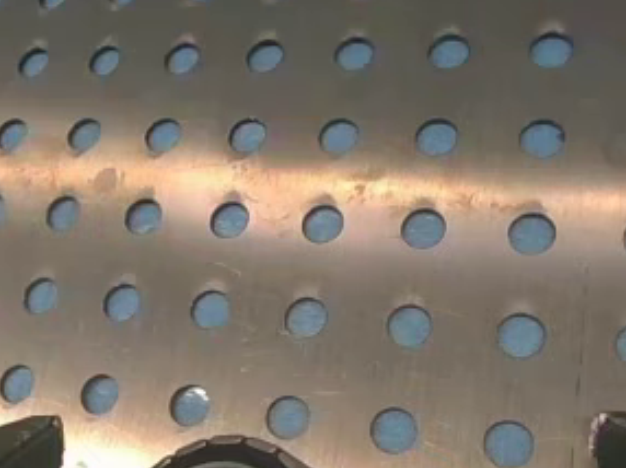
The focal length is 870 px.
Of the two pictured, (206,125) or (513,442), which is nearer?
(513,442)

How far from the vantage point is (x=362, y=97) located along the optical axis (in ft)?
0.545

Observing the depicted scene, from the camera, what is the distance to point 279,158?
0.165m

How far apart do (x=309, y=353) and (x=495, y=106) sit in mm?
55

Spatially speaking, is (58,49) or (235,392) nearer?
(235,392)

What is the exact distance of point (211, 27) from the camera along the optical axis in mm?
182

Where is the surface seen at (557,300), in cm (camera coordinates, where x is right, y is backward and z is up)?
(3.8, -14.1, -1.1)

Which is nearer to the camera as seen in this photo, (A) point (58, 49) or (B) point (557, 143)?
(B) point (557, 143)

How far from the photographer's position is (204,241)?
0.161m

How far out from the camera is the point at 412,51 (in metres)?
0.168

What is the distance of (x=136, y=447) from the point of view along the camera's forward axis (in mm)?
146

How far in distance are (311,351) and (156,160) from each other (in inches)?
2.05

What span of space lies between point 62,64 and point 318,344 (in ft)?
0.291

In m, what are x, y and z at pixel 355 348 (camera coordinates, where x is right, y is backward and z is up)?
(0.007, -0.145, -0.019)

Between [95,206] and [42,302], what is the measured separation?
2.2 cm

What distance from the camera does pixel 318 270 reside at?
0.501 feet

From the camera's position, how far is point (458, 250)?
0.148 m

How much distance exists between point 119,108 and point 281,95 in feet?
0.113

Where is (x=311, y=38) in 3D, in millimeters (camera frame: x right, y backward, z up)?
(-1, -175, 38)

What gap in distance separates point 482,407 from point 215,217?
0.197ft

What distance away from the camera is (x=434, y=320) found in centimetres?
14.4
